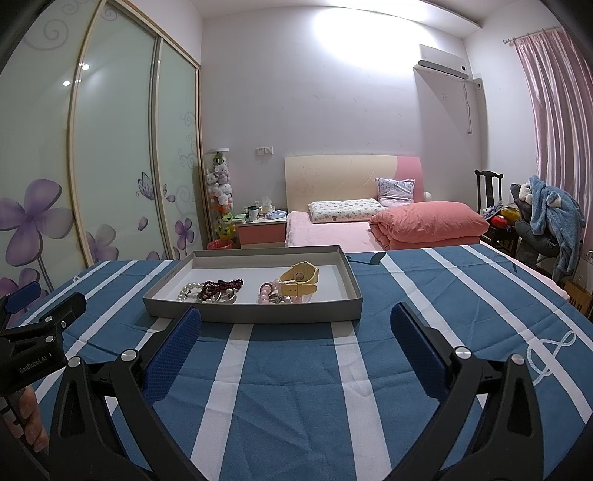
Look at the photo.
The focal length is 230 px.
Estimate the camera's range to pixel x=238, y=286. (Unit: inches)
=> Approx. 14.9 inches.
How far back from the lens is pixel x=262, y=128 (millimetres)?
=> Approx. 2107 millimetres.
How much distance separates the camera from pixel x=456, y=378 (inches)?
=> Approx. 1.8 inches.
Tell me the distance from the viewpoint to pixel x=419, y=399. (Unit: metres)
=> Approx. 0.150 metres.
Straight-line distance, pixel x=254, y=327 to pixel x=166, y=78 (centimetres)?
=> Approx. 205.1 centimetres.
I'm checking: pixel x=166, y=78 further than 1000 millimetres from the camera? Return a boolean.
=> True
